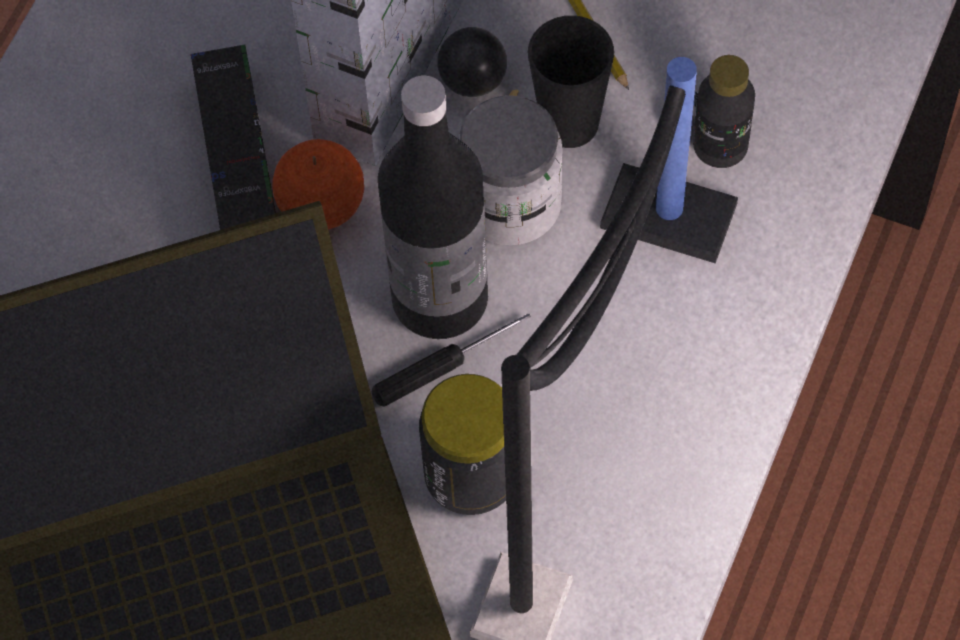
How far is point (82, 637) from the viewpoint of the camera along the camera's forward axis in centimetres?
186.8

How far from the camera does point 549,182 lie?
1.95 m

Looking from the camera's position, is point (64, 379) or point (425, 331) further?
point (425, 331)

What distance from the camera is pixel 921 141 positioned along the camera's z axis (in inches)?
101.79

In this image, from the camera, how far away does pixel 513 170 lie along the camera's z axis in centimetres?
192.9

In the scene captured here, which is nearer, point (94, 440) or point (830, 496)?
point (94, 440)

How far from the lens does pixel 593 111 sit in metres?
2.01

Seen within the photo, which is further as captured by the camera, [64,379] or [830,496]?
[830,496]

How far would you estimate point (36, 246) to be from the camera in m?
2.03

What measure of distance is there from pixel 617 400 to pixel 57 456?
426 millimetres

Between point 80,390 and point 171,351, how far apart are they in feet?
0.23

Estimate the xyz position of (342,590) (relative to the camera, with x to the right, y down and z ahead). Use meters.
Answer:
(-0.101, 0.199, 1.879)

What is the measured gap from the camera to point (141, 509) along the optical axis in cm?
191.3

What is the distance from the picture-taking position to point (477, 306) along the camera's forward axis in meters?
1.97

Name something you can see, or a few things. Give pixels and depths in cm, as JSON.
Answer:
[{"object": "ball", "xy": [472, 62], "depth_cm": 203.5}, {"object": "bottle", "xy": [724, 113], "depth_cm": 197.5}]

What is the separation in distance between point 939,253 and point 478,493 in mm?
1001

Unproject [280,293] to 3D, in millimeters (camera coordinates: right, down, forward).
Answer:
(-146, -19, 1861)

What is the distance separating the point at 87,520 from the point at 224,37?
0.44 metres
